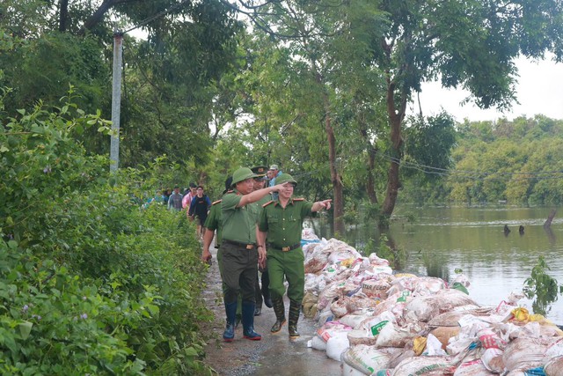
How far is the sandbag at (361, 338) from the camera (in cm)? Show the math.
Opposite edges: (347, 337), (375, 337)
Actual size ≈ 24.0 cm
Size in pixels = 375 − 347 = 28 px
Focal length ≈ 770 px
Depth = focal length × actual size / size in pixels = 770 × 24.0 / 28 = 660.0 cm
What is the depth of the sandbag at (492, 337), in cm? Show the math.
Opposite edges: (477, 339), (503, 339)
Actual size ≈ 17.0 cm
Size in pixels = 503 − 477 = 26 px
Depth = focal length × actual size / size in pixels = 770 × 17.0 / 26 = 503.5 cm
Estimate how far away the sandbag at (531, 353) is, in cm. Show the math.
Opposite edges: (505, 347), (553, 341)
Actual size ≈ 31.0 cm
Size in pixels = √((553 − 505)² + (347 − 341)²) = 48 px
Depth = focal length × actual size / size in pixels = 770 × 31.0 / 48 = 497.3 cm
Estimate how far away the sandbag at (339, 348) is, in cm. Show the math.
Opposite edges: (338, 331), (338, 361)
Actual size ≈ 26.0 cm
Size in pixels = 361 − 331 = 30 px
Depth = focal length × actual size / size in pixels = 770 × 26.0 / 30 = 667.3 cm
